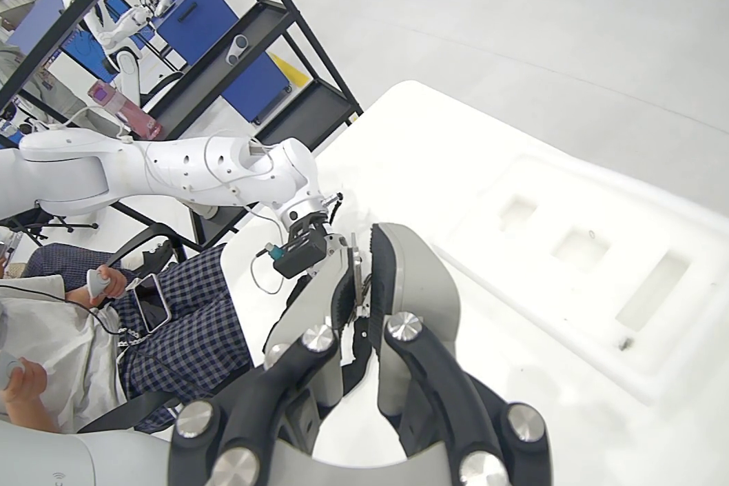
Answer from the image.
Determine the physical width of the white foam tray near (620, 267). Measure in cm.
roughly 29.1 centimetres
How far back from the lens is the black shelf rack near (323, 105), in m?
roughly 1.233 metres
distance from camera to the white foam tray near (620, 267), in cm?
roughly 35.5 centimetres
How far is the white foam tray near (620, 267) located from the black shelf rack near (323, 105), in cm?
roughly 114.0 centimetres
